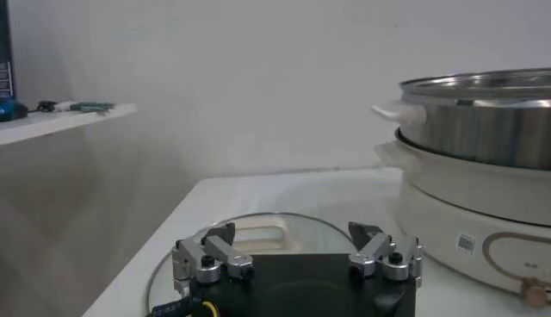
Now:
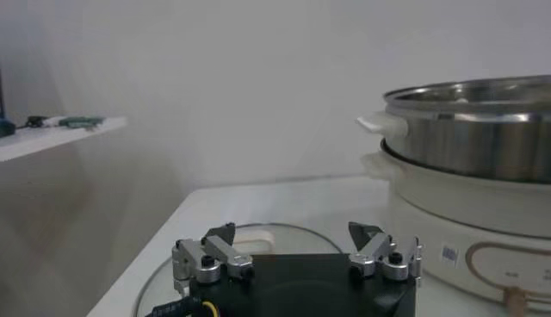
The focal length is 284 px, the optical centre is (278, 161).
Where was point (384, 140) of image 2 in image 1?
[399, 130]
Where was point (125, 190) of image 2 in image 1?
[133, 178]
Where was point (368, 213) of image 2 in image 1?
[378, 205]
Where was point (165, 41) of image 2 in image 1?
[176, 29]
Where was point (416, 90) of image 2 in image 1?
[433, 81]
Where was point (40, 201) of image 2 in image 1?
[49, 187]
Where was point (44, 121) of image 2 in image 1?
[55, 106]
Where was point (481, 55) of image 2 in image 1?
[498, 47]
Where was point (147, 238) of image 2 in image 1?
[154, 226]
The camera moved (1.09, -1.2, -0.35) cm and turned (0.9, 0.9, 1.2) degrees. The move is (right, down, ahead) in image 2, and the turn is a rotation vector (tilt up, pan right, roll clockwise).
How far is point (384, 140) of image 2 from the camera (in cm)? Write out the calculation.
Same point in image 1: (399, 130)
Lens distortion: small
With the camera's turn undone = (399, 130) rotated by (-0.9, -0.9, -1.2) degrees = (393, 132)
Disparity in x = 393 - 384 = 9 px, too small to triangulate
Depth by eye ≈ 40.8 cm
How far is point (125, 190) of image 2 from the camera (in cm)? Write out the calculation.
Same point in image 1: (133, 178)
Lens distortion: small
With the camera's turn undone = (133, 178) rotated by (-0.9, -0.9, -1.2) degrees = (128, 186)
Disparity in y = 186 - 190 = -4 px, too small to triangulate
Depth by eye ≈ 75.4 cm
